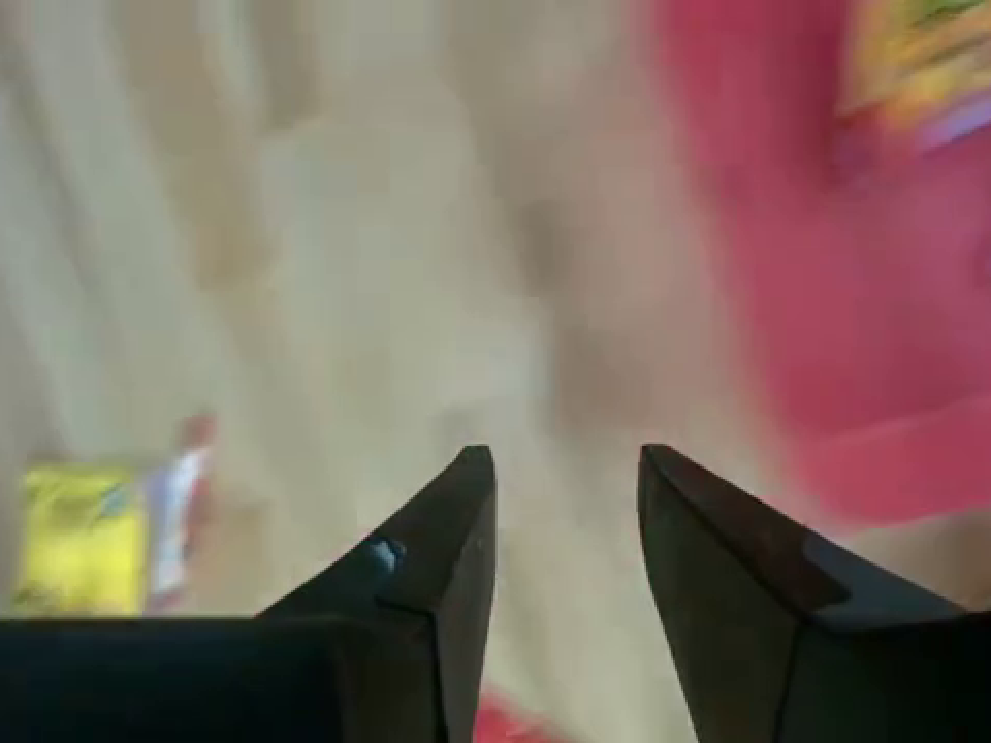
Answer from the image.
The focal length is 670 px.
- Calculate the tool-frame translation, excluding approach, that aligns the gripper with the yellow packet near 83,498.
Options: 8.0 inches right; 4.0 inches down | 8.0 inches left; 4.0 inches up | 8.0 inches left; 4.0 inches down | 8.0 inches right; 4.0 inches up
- 8.0 inches left; 4.0 inches down
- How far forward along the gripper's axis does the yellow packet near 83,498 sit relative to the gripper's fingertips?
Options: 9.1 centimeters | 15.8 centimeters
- 15.8 centimeters
